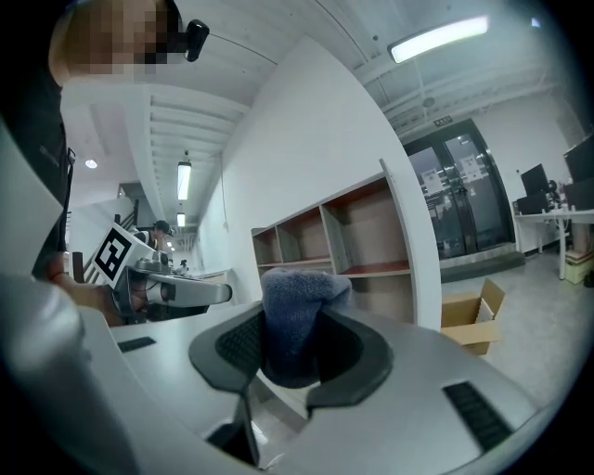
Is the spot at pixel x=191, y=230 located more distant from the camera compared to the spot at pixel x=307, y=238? yes
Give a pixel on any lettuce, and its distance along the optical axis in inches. not in view
